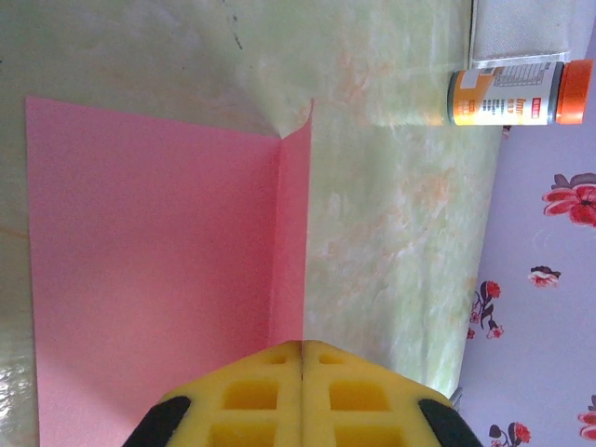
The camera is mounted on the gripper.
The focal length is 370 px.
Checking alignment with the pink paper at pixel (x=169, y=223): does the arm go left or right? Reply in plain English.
To bring the tool in line with the pink paper at pixel (x=169, y=223), nudge it left.
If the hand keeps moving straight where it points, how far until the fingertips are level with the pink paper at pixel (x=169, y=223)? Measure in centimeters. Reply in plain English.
The forward offset of the pink paper at pixel (x=169, y=223) from the gripper's fingertips along the tool axis is 4.1 cm.
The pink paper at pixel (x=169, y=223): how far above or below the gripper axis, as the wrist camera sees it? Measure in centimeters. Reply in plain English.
From the hand camera's perspective, the pink paper at pixel (x=169, y=223) is offset from the gripper centerline by 1.0 cm up.
